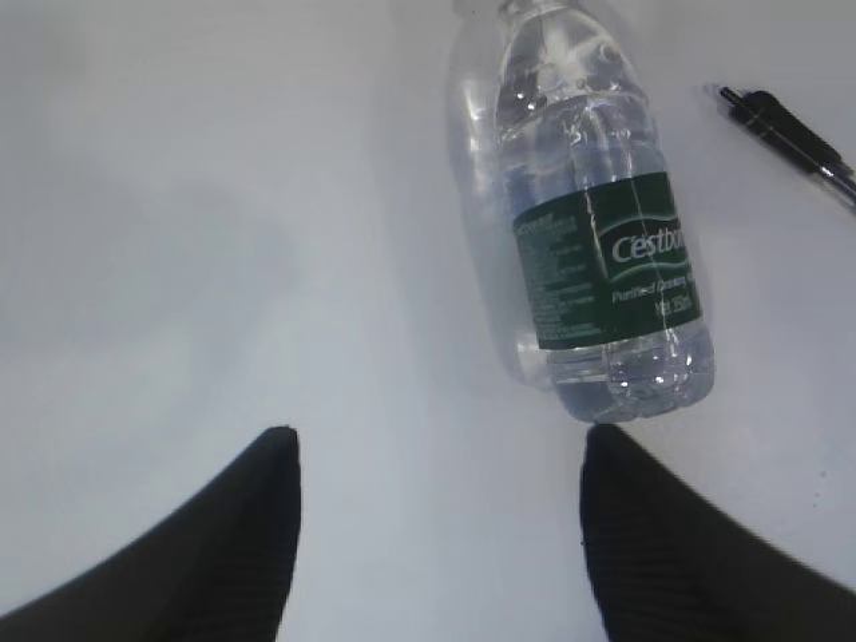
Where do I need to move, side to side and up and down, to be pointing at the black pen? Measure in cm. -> right by 13.2 cm / up by 4.7 cm
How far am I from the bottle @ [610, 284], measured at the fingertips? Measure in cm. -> 12.6 cm
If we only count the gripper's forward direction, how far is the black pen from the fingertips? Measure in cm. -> 18.4 cm
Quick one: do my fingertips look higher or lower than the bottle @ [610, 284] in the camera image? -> lower
